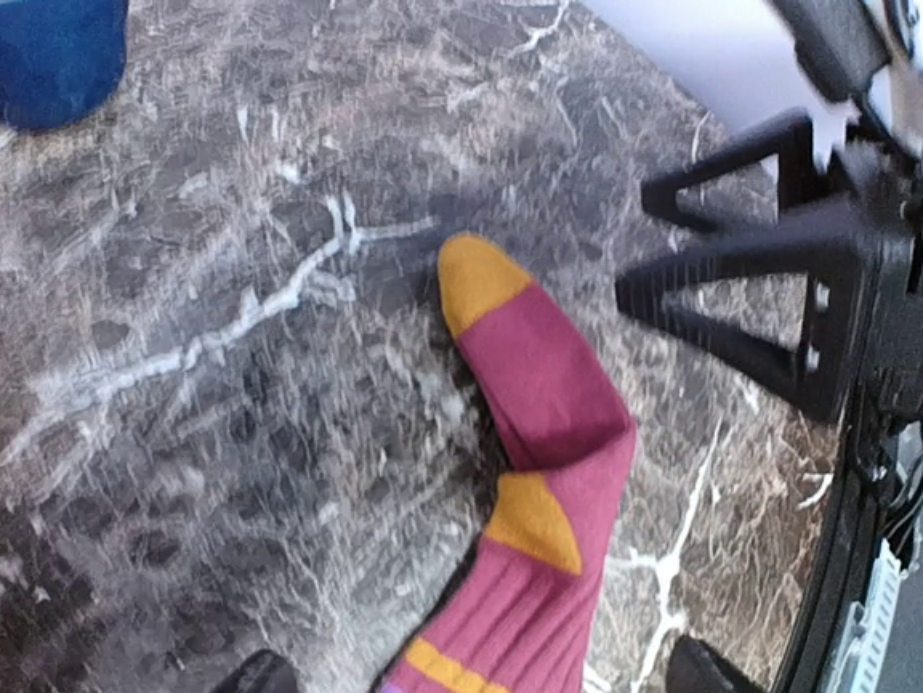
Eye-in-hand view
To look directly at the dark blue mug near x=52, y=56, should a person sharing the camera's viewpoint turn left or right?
Left
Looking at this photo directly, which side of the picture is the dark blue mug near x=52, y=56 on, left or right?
Left
